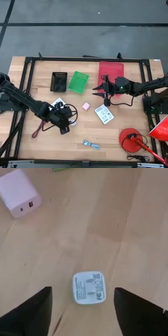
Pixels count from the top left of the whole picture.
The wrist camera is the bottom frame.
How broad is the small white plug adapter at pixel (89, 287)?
Looks like 33 mm.

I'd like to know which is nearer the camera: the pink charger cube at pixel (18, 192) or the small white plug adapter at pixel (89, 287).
It's the small white plug adapter.

